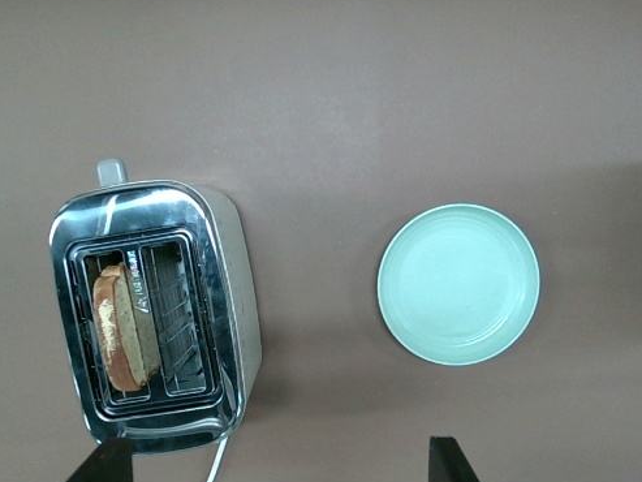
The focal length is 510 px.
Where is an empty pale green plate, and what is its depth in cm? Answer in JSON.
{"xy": [459, 282], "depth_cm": 62.6}
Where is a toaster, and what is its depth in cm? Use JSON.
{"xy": [154, 317], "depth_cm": 45.9}
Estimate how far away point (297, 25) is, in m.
0.600
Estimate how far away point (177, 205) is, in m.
0.440
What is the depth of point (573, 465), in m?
0.658
